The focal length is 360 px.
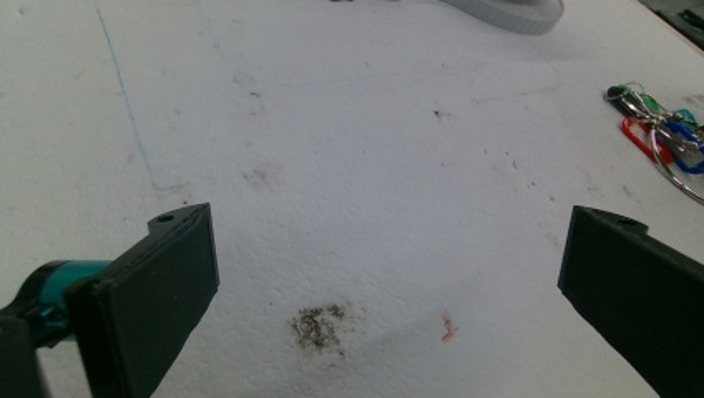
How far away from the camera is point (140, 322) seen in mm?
59

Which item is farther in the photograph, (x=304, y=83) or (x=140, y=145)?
(x=304, y=83)

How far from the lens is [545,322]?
0.565ft

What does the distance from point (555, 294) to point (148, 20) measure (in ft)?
0.882

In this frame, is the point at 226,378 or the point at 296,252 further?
the point at 296,252

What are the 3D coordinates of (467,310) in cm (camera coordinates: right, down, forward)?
(5.2, 5.1, 16.4)

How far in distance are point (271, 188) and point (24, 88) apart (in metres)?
0.117

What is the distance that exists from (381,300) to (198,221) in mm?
95

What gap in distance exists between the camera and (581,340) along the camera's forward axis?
0.173 metres

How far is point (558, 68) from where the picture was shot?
0.327 metres

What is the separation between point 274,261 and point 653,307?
0.398 ft

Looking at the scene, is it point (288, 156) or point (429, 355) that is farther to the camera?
point (288, 156)

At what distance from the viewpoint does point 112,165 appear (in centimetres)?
15.2

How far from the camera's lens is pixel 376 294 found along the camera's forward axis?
0.155 m

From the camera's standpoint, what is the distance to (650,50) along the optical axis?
42.6 cm

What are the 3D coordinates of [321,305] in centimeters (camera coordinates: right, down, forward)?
(-1.2, 4.3, 14.5)

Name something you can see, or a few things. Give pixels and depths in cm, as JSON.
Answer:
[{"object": "key tags", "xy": [660, 125], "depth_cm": 29.2}]

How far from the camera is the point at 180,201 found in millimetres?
152
